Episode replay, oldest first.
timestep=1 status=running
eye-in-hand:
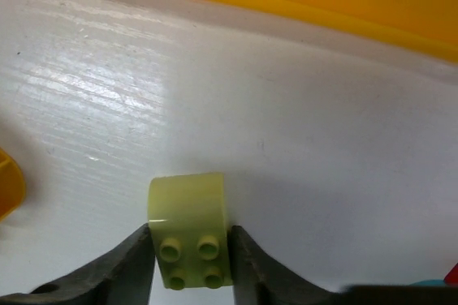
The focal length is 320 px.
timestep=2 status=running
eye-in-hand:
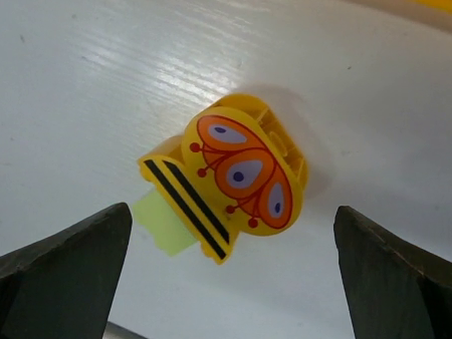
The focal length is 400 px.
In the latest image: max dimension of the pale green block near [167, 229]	3.2cm
